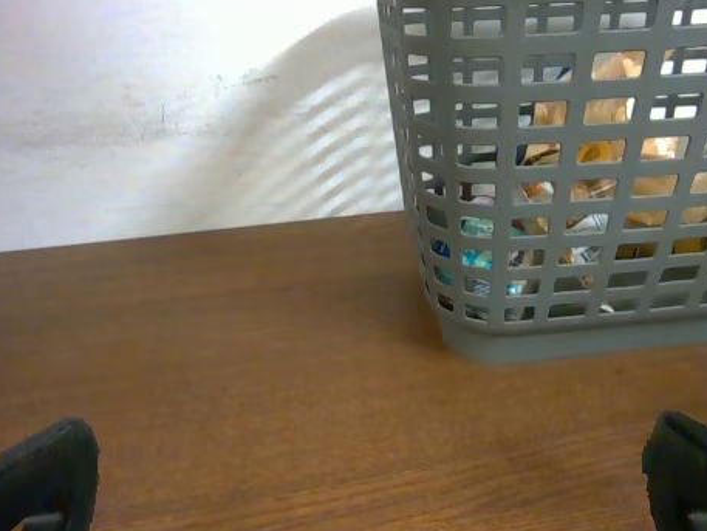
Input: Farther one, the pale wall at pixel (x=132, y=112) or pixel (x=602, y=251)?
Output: That's the pale wall at pixel (x=132, y=112).
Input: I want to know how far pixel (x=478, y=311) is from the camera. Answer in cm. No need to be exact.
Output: 35 centimetres or so.
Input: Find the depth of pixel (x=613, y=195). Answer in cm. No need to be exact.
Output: Maybe 28 centimetres.
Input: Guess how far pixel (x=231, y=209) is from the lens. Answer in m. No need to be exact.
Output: About 0.62 metres from the camera.
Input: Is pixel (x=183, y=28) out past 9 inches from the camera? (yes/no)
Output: Yes.
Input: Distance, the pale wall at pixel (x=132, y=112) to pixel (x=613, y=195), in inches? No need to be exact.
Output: That's roughly 19 inches.
